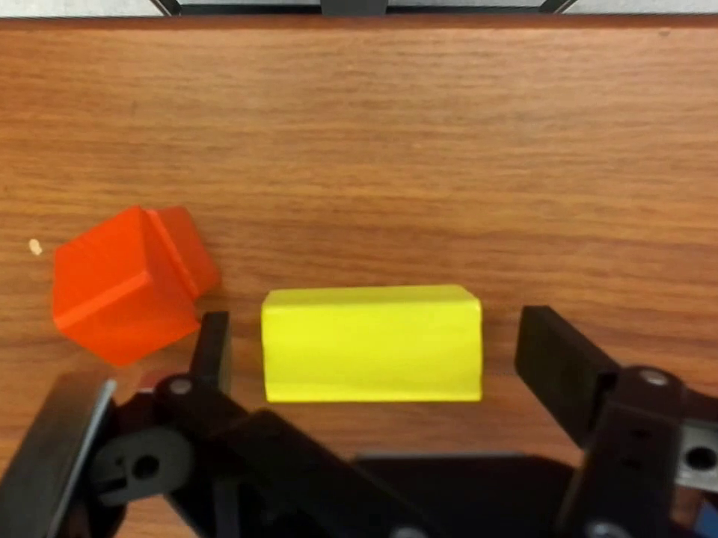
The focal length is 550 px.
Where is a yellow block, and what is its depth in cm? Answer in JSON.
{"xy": [363, 344], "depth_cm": 15.6}
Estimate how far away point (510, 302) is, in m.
0.178
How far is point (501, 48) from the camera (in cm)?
16.7
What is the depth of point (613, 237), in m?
0.171
